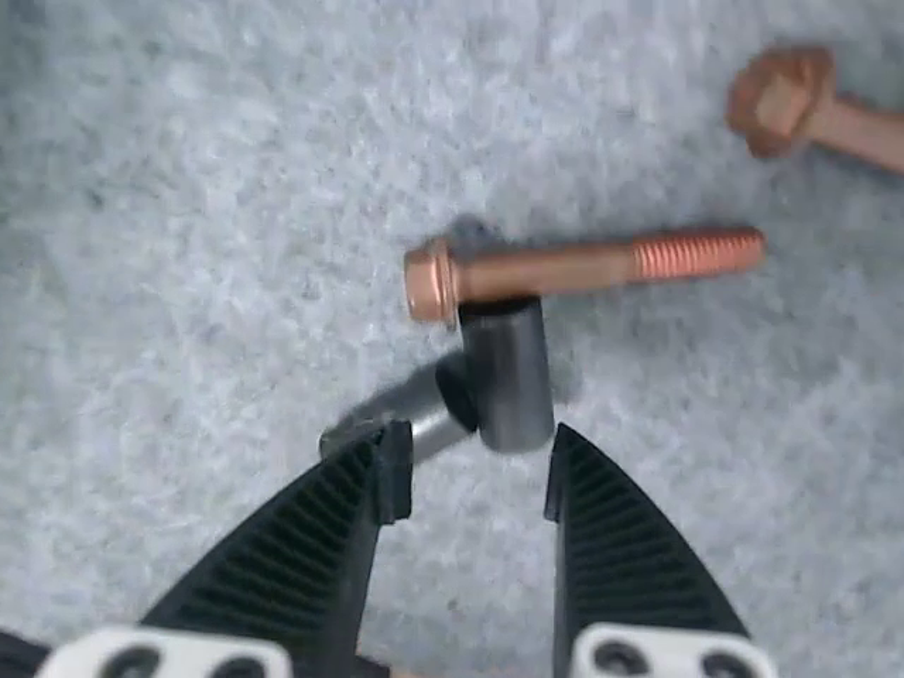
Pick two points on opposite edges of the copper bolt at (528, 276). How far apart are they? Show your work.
True size ≈ 7.3 cm
Edge pixels: (406, 282), (754, 266)
Apparent size = sqrt((754 - 406)^2 + (282 - 266)^2) = 348 px
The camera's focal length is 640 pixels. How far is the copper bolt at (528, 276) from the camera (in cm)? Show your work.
Depth = focal length * true size / apparent size = 640 * 7.3 / 348 = 13.4 cm
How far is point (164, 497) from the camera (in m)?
0.170
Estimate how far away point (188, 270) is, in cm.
14.3
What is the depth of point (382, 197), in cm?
13.6
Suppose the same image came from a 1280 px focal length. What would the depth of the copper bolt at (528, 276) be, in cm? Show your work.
Depth = focal length * true size / apparent size = 1280 * 7.3 / 348 = 26.9 cm
